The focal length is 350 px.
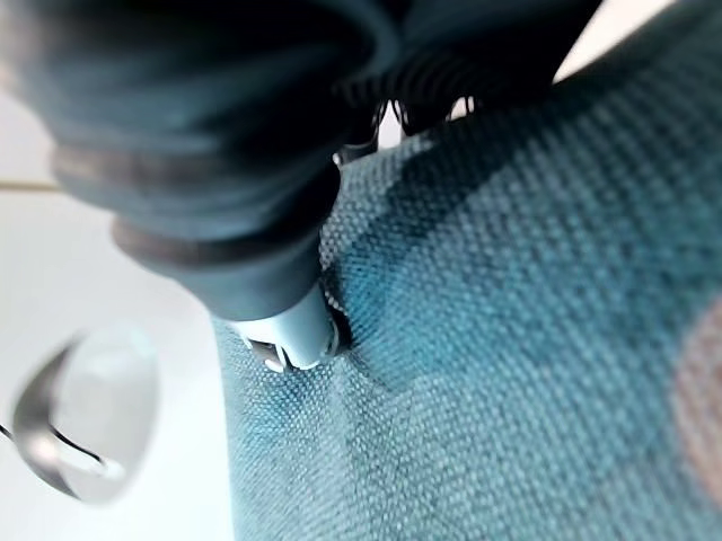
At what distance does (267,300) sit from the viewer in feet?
0.25

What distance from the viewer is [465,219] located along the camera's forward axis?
0.266ft

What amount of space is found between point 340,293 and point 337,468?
0.05 m

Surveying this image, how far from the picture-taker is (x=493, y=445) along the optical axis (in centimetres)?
7.7

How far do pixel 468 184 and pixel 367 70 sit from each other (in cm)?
3.6

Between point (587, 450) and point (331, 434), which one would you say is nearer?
point (587, 450)

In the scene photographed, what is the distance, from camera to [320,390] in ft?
0.39

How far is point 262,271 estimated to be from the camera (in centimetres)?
6.5

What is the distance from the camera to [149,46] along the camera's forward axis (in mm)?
39

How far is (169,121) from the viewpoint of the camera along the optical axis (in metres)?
0.04

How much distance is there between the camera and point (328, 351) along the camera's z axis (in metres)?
0.11

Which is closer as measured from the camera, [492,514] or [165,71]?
[165,71]

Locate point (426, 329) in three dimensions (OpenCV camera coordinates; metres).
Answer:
(0.020, 0.010, 0.087)

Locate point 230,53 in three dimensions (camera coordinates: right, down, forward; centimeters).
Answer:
(-1.4, -2.8, 4.2)

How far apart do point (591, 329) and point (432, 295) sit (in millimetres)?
32

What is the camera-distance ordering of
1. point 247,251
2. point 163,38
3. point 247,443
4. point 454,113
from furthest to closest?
point 247,443 → point 454,113 → point 247,251 → point 163,38

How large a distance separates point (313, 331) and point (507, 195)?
0.06 metres
